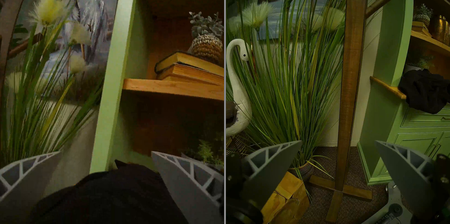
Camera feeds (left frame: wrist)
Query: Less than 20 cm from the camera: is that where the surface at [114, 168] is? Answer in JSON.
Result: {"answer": false}
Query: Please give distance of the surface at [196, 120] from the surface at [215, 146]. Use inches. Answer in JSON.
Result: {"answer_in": 4.5}
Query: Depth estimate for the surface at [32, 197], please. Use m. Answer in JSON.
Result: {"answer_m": 0.069}
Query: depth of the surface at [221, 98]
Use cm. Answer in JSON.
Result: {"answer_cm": 25.1}
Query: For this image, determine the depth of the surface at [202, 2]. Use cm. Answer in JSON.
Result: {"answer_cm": 39.9}
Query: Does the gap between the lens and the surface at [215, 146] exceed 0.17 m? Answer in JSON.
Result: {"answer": true}
